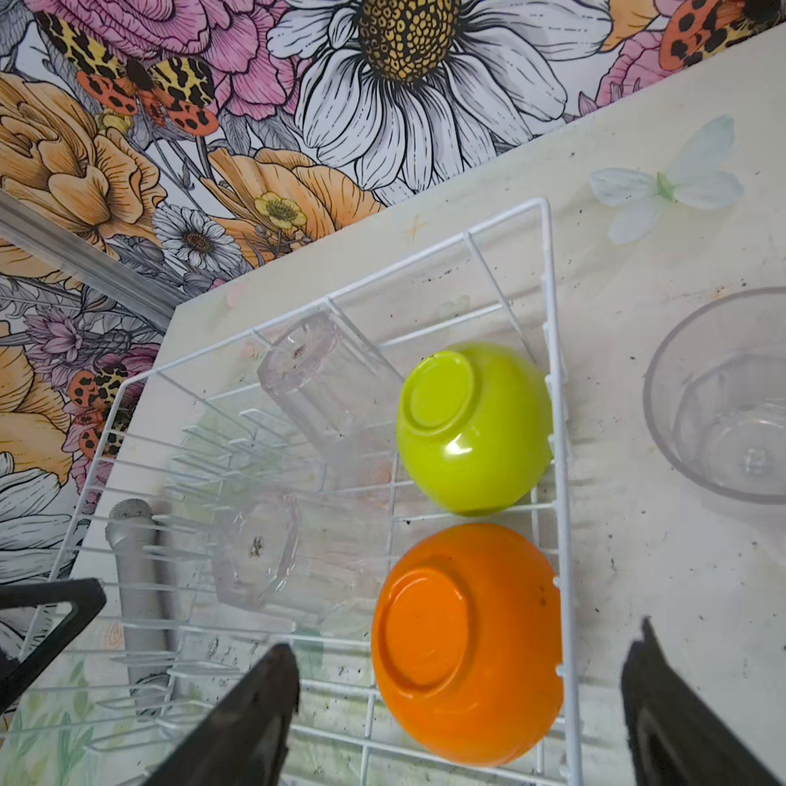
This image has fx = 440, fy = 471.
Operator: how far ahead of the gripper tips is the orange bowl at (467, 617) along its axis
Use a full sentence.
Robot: The approach-axis offset between the TCP and the orange bowl at (467, 617) is 81 mm.
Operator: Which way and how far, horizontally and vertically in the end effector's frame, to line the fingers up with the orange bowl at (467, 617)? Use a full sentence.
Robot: Move the gripper 7 mm to the right and 82 mm down.
